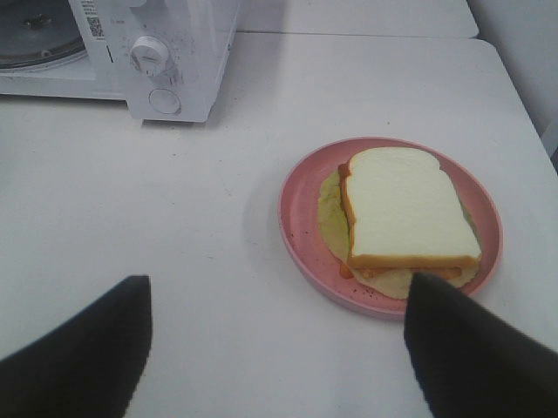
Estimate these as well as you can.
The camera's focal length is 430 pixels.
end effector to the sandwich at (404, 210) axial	10.1 in
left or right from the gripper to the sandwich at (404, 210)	right
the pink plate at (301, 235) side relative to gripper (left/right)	right
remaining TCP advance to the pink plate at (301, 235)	11.1 in
